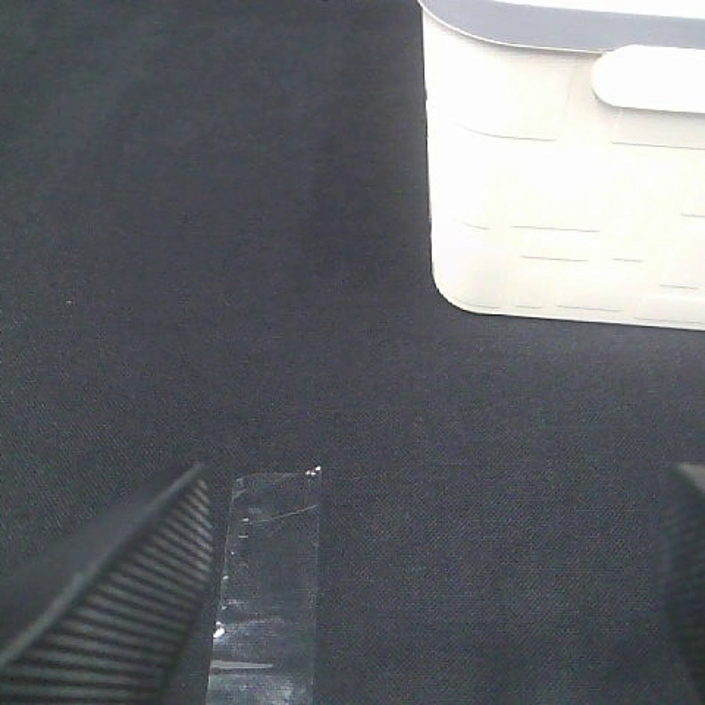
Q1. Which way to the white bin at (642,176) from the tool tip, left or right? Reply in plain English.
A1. Relative to my fingers, the white bin at (642,176) is on my right.

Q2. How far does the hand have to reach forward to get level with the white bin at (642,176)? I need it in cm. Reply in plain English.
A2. For the fingertips to be even with the white bin at (642,176), the arm must advance 24.8 cm.

